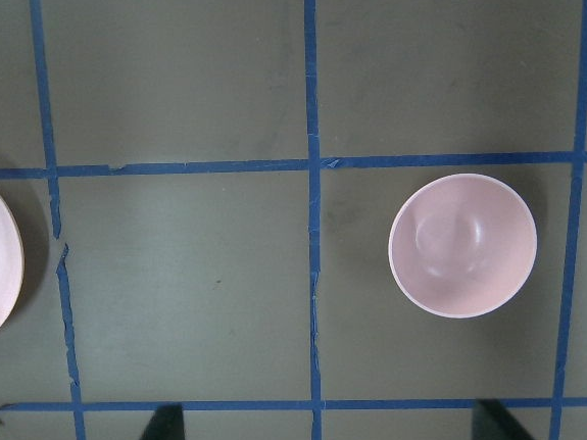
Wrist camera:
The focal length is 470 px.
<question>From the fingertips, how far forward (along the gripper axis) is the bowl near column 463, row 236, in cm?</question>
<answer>28.0 centimetres</answer>
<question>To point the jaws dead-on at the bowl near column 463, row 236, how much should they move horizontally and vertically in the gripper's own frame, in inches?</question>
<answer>5.7 inches right; 1.4 inches up</answer>
